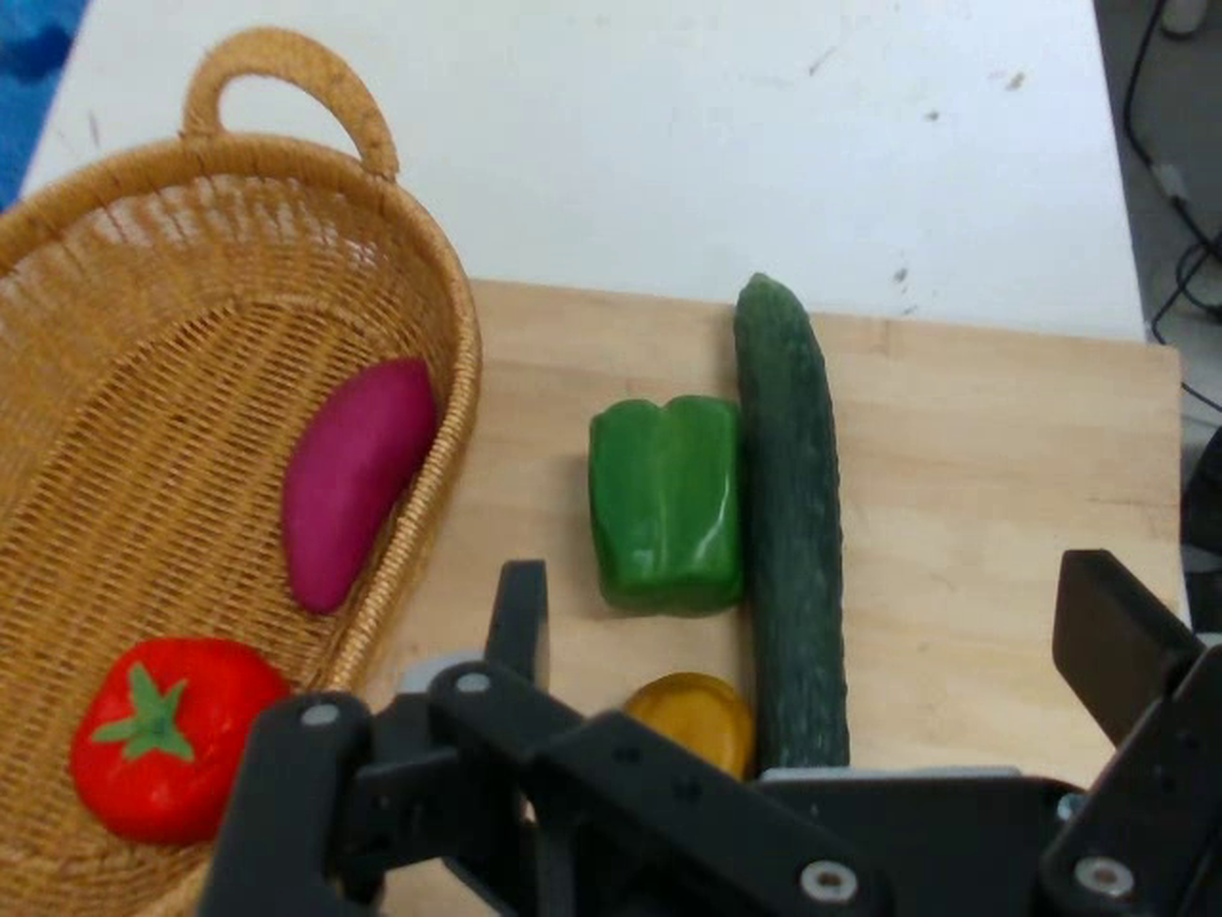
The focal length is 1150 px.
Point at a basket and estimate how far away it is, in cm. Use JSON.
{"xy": [113, 325], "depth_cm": 57.0}
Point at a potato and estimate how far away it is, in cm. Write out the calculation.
Location: (692, 719)
Edges: (649, 683), (753, 743)
Size in the image = √((753 - 649)² + (743 - 683)²) = 120 px
Real size ≈ 4.4 cm
Depth = focal length · real size / size in the image = 1150 · 4.4 / 120 = 42.2 cm
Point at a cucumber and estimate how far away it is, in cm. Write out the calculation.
Location: (795, 526)
Edges: (744, 524), (839, 519)
Size in the image = √((839 - 744)² + (524 - 519)²) = 95 px
Real size ≈ 3.7 cm
Depth = focal length · real size / size in the image = 1150 · 3.7 / 95 = 44.8 cm
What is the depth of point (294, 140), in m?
0.530
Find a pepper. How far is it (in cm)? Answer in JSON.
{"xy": [665, 503], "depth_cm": 44.3}
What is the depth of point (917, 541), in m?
0.485
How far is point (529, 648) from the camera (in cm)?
15.3
